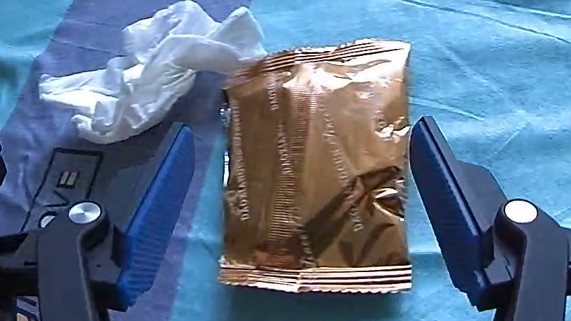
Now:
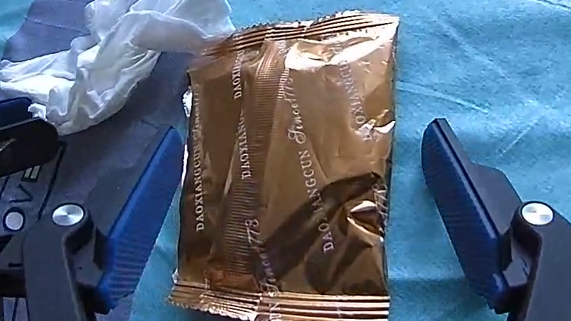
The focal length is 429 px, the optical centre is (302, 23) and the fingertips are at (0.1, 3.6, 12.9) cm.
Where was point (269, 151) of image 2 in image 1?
[306, 152]
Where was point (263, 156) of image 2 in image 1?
[301, 155]
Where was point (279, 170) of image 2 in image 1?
[316, 167]
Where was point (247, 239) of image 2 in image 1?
[290, 223]
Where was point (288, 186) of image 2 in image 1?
[324, 179]
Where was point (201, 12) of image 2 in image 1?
[237, 38]
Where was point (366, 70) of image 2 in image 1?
[385, 86]
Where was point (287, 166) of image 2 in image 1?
[322, 163]
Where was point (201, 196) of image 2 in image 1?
[244, 192]
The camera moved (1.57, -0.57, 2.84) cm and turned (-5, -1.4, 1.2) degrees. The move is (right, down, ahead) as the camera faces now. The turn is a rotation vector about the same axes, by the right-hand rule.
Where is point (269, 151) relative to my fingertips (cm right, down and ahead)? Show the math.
Match in image 1: (306, 152)
Lens distortion: small
With the camera's turn undone = (306, 152) rotated by (5, 1.4, -1.2) degrees = (319, 112)
Parallax in x = 319 - 269 = 50 px
Pixels from centre = 319 - 302 = 17 px
Depth = (focal length × move right - pixels from centre × move ahead) / parallax = (429 × 1.57 - 17 × 2.84) / 50 = (673.53 - 48.28) / 50 = 625.25 / 50 = 12.5 cm
Right of the camera ≈ -1.0 cm
Down from the camera ≈ 3.9 cm
Offset = (right, down, depth) - fingertips = (-1.0, 3.9, 12.5) - (0.1, 3.6, 12.9) = (-1.1, 0.3, -0.4) cm
Is that point where the fingertips would close? yes
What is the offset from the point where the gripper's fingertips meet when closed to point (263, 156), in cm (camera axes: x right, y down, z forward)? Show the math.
Match in image 1: (301, 155)
Lens distortion: small
With the camera's turn undone = (301, 155) rotated by (5, 1.4, -1.2) degrees = (314, 115)
Parallax in x = 314 - 263 = 51 px
Pixels from centre = 314 - 302 = 12 px
Depth = (focal length × move right - pixels from centre × move ahead) / parallax = (429 × 1.57 - 12 × 2.84) / 51 = (673.53 - 34.08) / 51 = 639.45 / 51 = 12.5 cm
Right of the camera = (x - centre x) × depth / focal length = (263 - 302) × 12.5 / 429 = -1.1 cm
Down from the camera = (y - centre y) × depth / focal length = (156 - 23) × 12.5 / 429 = 3.9 cm
Offset = (right, down, depth) - fingertips = (-1.1, 3.9, 12.5) - (0.1, 3.6, 12.9) = (-1.2, 0.3, -0.4) cm
Is that point where the fingertips would close? yes
